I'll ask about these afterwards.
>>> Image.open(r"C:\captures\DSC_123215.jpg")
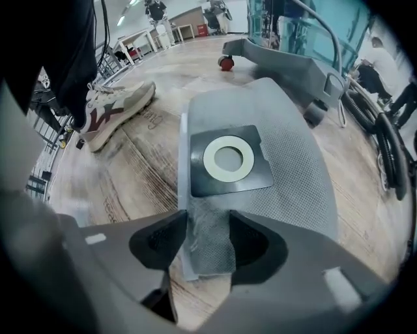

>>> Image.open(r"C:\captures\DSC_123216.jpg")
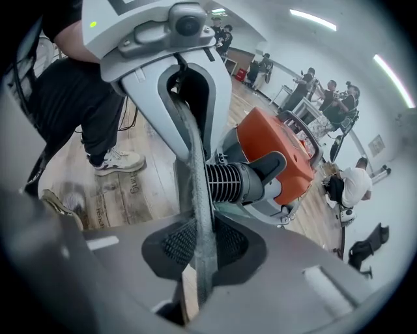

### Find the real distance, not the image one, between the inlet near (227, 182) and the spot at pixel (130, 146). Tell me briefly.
That's roughly 25 in.

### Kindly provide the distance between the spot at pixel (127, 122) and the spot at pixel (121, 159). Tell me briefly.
Estimated: 17 in.

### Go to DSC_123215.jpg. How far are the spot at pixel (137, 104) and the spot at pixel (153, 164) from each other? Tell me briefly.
That's roughly 8 in.

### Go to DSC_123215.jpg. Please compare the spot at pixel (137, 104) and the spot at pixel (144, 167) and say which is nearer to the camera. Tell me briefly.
The spot at pixel (144, 167), it seems.

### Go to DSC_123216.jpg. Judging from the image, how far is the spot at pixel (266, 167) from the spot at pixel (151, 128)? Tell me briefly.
About 28 in.

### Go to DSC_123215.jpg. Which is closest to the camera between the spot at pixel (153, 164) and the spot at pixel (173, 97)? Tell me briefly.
Closer: the spot at pixel (153, 164)

